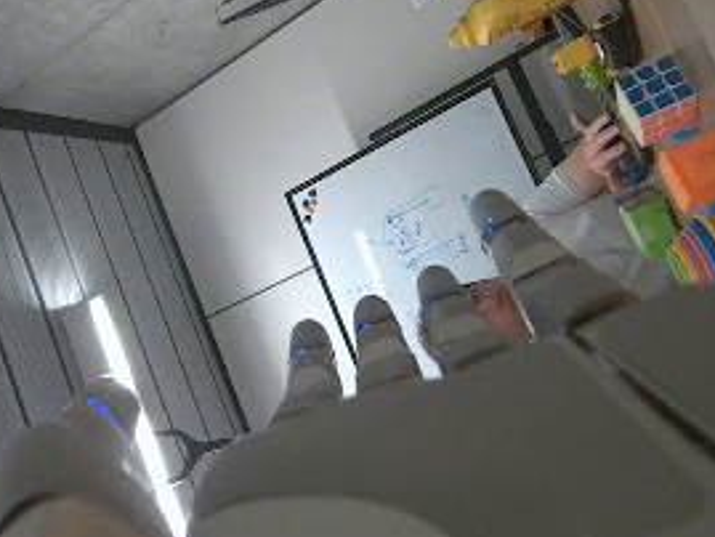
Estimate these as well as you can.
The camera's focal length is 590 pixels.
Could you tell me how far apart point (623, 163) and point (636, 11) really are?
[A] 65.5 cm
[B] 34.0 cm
B
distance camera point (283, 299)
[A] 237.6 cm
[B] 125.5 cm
A
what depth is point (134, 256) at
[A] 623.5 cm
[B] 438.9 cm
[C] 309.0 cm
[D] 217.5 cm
D
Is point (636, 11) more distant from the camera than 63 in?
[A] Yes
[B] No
B
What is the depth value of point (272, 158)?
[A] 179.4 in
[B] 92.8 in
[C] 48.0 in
B
